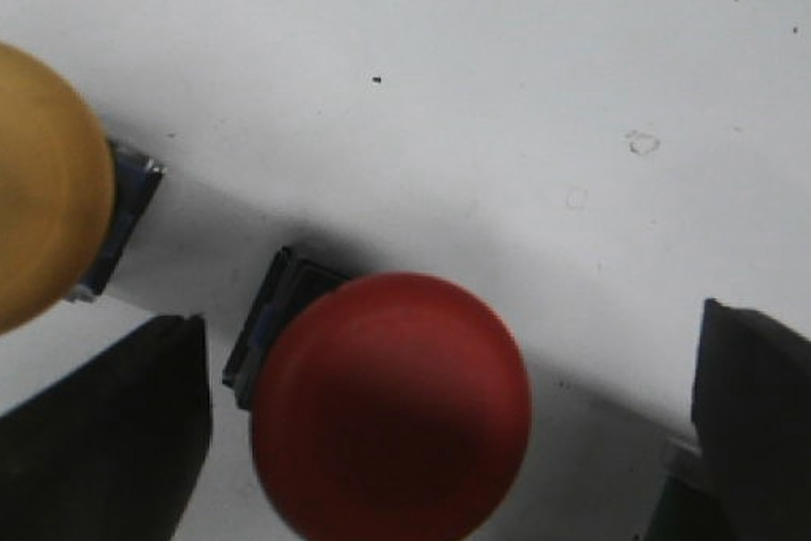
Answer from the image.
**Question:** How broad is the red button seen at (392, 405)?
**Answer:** About 1.5 inches

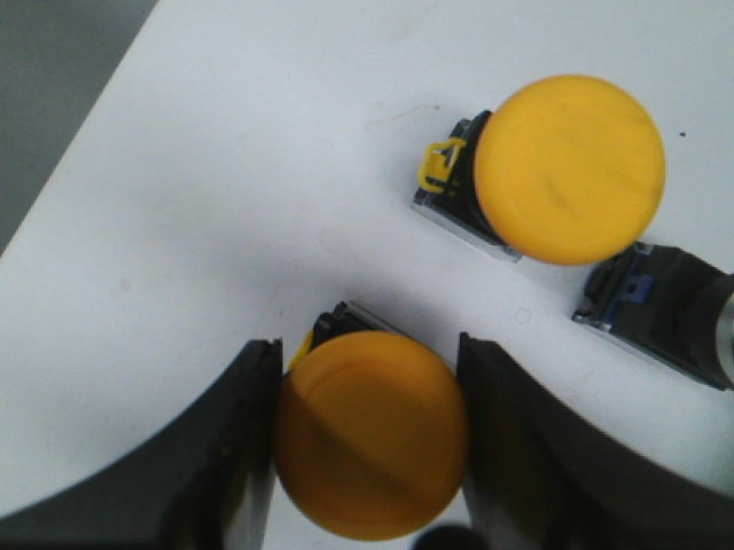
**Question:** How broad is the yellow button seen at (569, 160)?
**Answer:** About 1.5 inches

